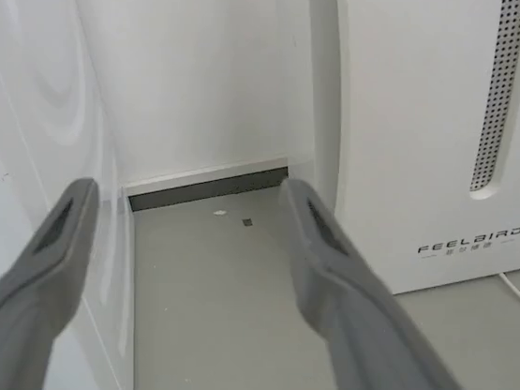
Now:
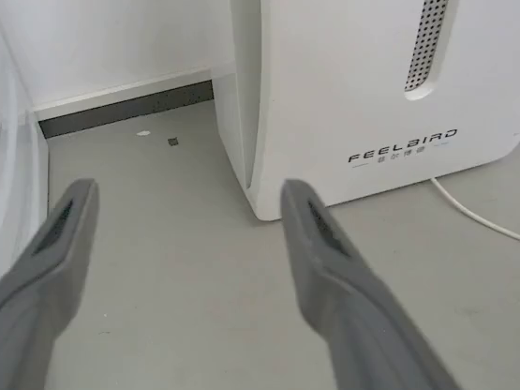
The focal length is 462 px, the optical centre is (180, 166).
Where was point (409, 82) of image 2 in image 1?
[474, 183]
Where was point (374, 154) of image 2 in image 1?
[442, 246]
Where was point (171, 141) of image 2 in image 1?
[246, 221]
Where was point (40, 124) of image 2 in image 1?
[130, 198]
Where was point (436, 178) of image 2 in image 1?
[503, 273]
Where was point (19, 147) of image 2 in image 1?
[118, 219]
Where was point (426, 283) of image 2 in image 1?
[495, 373]
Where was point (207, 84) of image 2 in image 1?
[282, 171]
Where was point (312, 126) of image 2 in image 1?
[384, 217]
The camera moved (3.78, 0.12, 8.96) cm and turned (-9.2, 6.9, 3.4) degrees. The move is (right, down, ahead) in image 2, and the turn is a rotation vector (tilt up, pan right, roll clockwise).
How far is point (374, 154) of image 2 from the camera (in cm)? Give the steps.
Match in image 1: (442, 246)
Lens distortion: small
Corrected for the turn = (442, 246) rotated by (9.2, -6.9, -3.4) degrees = (372, 156)
Parallax in x = 372 - 374 = -2 px, too small to triangulate
Estimated depth: about 56.5 cm
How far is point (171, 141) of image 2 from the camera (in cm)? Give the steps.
Match in image 1: (246, 221)
Lens distortion: small
Corrected for the turn = (246, 221) rotated by (9.2, -6.9, -3.4) degrees = (191, 144)
Parallax in x = 191 - 171 = 20 px
Pixels from centre = 191 - 180 = 11 px
Depth = (focal length * move right - pixels from centre * move ahead) / parallax = (462 * 3.78 - 11 * 8.96) / 20 = (1746.36 - 98.56) / 20 = 1647.8 / 20 = 82.4 cm
